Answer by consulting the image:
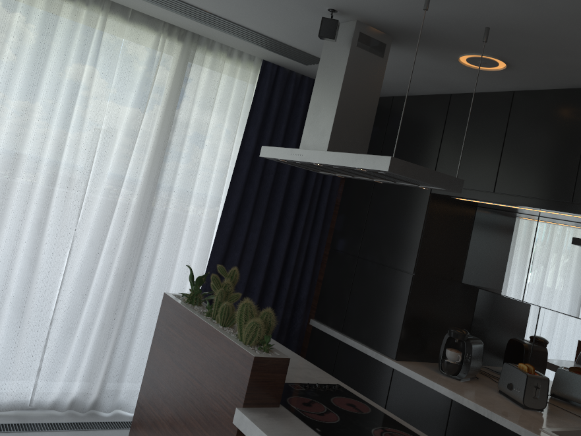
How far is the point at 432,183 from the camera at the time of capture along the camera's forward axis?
2416 millimetres

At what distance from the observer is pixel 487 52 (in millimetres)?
2832

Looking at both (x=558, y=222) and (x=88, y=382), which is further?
(x=88, y=382)

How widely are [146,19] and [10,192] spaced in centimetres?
135

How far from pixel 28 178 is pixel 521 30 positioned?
9.28 feet

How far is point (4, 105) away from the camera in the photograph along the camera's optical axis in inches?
132

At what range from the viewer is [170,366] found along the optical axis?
3.04 metres

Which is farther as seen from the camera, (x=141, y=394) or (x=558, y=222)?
(x=558, y=222)

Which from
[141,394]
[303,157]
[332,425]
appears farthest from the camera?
[141,394]

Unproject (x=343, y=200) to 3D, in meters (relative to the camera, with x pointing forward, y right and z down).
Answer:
(4.57, 0.42, -0.14)

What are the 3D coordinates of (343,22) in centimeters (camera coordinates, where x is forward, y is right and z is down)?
(288, 27, -100)

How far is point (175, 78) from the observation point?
3.89m

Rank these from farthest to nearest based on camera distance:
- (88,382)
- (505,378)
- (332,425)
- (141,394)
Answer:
(88,382) > (505,378) > (141,394) > (332,425)

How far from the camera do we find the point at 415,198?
3.93 meters

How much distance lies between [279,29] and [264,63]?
91 centimetres

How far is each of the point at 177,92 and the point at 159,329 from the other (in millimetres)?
1558

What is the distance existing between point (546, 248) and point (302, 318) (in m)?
1.90

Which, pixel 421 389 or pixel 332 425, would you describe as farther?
pixel 421 389

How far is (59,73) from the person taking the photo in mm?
3474

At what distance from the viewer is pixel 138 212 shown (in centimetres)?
389

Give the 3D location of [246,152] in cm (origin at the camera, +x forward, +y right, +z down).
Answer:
(416, -31, -47)

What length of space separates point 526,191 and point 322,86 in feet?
4.28

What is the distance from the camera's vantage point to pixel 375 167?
7.69ft
